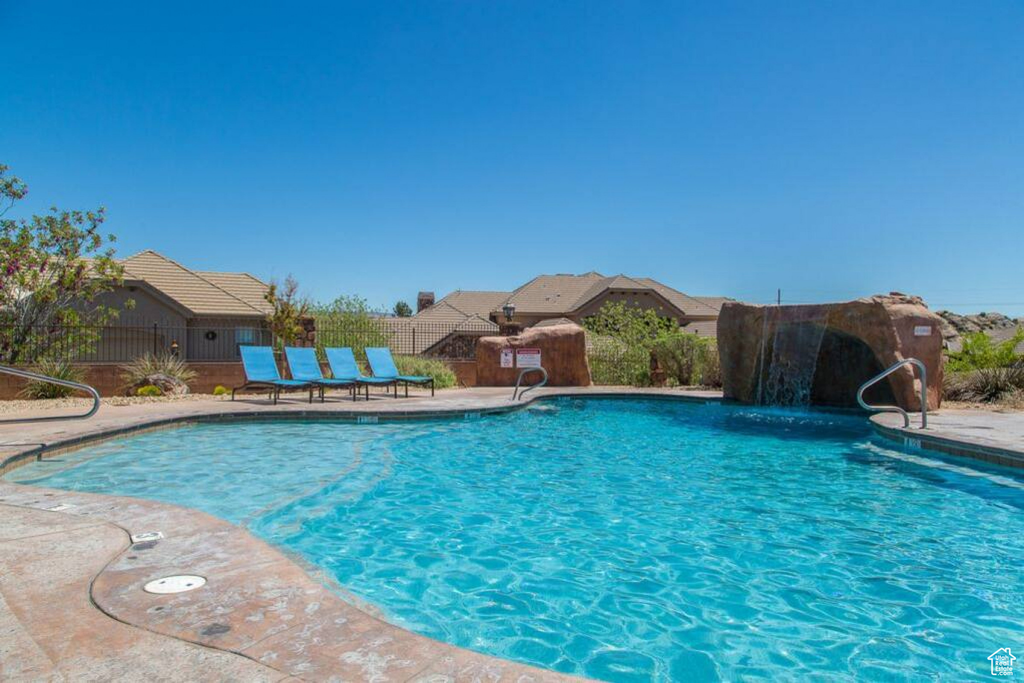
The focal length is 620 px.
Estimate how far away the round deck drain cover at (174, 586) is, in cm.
300.2
